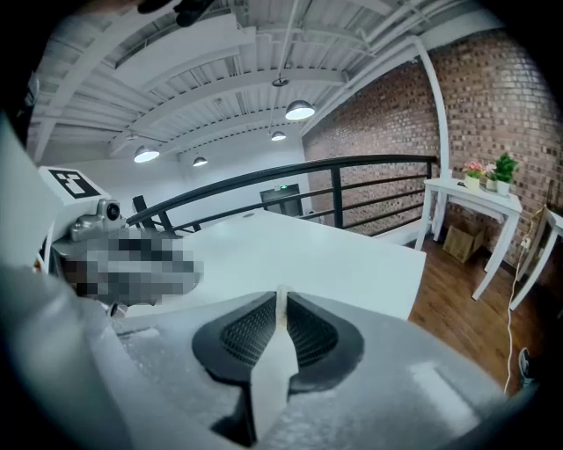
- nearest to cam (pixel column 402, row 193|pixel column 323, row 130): Pixel column 402, row 193
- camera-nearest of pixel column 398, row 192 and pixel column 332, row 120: Pixel column 398, row 192
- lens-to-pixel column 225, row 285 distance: 0.26 metres
